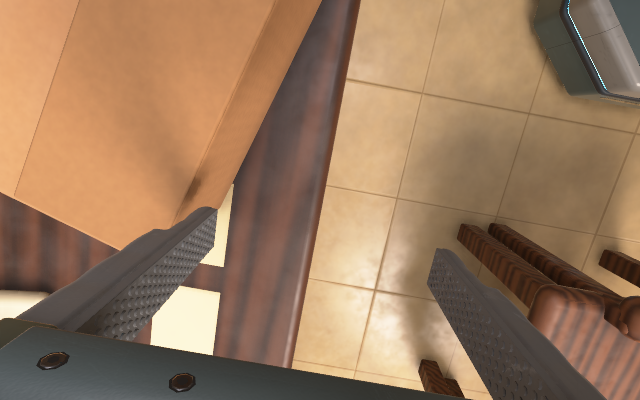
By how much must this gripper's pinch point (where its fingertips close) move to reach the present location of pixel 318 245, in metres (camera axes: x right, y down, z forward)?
(-0.008, 0.124, 0.959)

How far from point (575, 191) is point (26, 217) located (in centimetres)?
133.7

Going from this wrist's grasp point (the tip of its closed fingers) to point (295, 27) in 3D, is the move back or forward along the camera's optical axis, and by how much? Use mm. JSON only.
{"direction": "forward", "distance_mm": 47}

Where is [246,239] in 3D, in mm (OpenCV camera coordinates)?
(-75, 41, 358)

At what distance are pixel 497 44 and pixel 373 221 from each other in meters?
0.634

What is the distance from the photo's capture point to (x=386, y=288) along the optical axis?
1197 mm

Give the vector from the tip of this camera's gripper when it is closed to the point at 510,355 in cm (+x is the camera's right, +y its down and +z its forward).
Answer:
(6.3, 2.6, -8.7)

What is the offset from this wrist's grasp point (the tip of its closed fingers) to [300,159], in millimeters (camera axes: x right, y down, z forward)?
(-21, -67, 131)

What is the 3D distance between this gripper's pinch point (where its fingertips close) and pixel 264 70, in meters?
0.122

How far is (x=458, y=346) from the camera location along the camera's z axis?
124.4 centimetres

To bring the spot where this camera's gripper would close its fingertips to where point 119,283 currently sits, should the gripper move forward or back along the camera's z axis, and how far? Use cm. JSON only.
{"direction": "back", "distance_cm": 9.5}

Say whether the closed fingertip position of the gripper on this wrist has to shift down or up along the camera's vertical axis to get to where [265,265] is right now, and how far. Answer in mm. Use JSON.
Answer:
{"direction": "down", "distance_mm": 41}

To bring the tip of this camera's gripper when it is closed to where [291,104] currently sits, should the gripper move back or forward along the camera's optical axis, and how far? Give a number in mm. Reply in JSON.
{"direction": "forward", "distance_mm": 119}

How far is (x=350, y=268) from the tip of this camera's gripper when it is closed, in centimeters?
100.2

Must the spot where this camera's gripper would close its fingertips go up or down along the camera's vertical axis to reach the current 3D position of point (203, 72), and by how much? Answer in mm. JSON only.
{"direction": "up", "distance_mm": 96}

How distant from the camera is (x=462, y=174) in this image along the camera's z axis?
109.8 centimetres

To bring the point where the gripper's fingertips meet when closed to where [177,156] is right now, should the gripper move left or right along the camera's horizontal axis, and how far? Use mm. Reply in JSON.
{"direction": "left", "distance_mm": 83}

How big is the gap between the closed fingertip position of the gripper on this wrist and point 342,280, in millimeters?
1021

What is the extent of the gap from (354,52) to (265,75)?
0.865 meters

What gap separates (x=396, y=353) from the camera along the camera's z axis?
4.122ft
